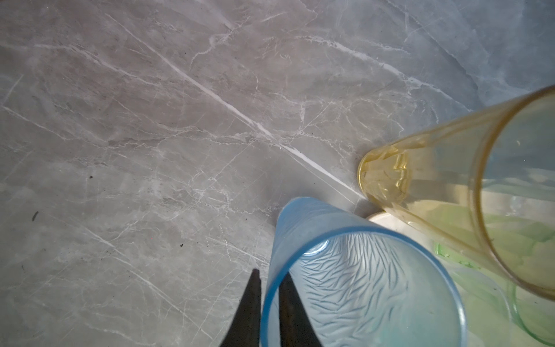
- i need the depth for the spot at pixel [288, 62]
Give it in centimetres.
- Around 21.6cm
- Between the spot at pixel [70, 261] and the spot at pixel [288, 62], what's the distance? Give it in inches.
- Around 12.9in
